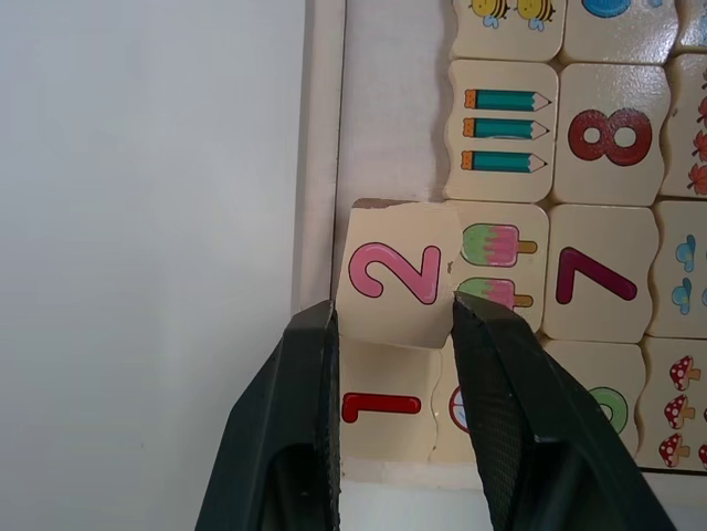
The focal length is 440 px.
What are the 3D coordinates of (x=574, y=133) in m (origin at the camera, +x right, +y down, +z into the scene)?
(0.057, -0.033, 0.111)

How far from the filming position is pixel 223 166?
0.390 feet

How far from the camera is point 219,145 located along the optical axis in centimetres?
11.9

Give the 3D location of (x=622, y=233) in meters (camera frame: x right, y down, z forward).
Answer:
(0.070, -0.008, 0.112)

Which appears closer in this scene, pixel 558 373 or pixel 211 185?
pixel 558 373

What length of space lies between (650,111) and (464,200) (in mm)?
52

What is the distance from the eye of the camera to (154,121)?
0.390ft

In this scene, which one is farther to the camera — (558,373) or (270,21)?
(270,21)

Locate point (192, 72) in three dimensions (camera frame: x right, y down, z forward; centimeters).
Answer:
(-4.4, -5.2, 11.7)

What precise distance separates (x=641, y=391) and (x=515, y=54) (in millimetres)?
95

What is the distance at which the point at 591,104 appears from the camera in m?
0.11

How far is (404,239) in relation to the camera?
0.10m

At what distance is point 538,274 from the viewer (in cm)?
11.4

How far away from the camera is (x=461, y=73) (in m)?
0.11

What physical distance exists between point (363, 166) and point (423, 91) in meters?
0.03

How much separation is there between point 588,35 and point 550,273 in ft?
0.20

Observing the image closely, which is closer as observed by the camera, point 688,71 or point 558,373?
point 558,373

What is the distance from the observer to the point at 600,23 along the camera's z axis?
0.356ft

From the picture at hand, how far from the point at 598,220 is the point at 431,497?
0.292 ft

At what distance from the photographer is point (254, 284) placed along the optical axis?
121 mm

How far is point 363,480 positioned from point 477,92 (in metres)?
0.11
